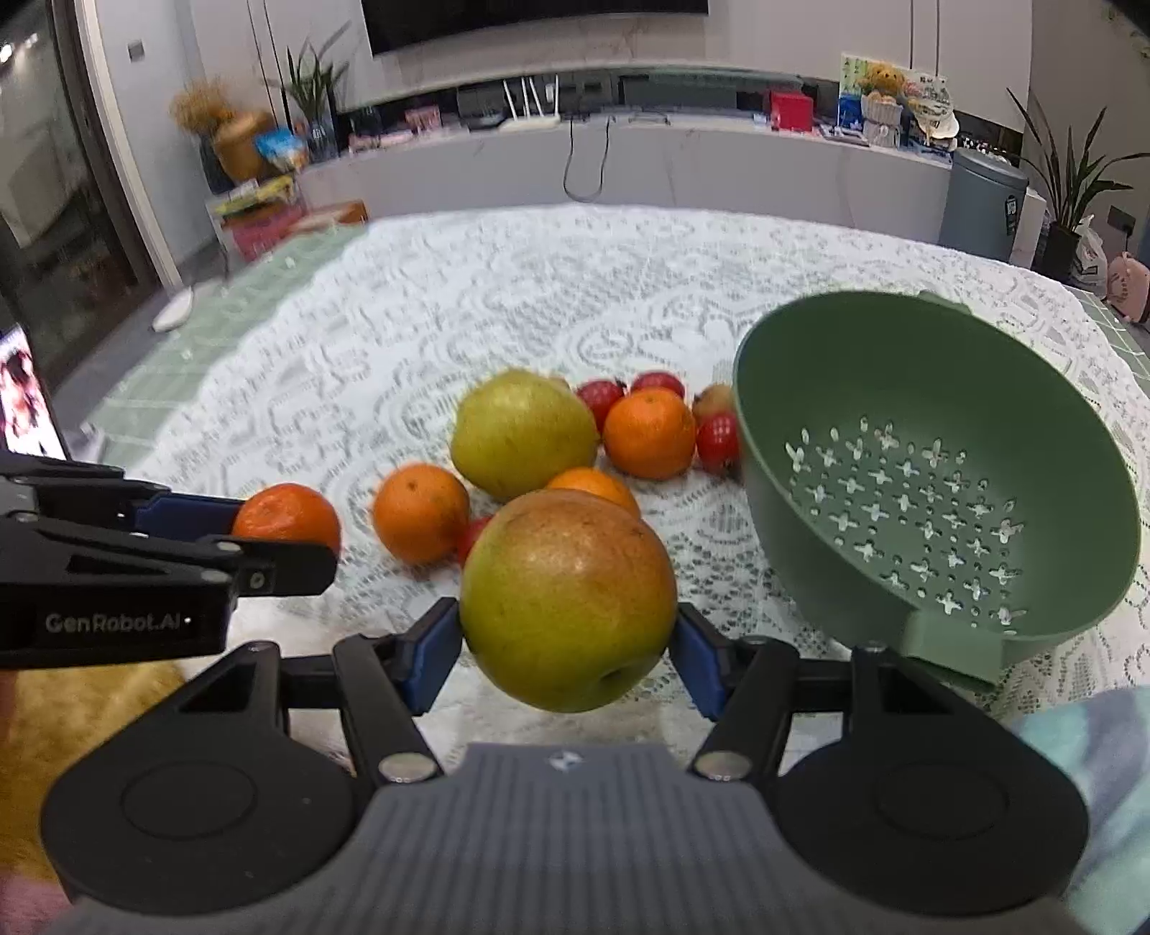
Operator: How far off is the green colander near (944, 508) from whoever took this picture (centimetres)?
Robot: 23.6 cm
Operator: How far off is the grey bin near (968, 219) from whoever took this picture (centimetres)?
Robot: 108.3 cm
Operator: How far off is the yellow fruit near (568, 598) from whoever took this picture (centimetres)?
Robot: 11.2 cm
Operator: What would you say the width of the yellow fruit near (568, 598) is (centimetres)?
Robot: 5.1 cm
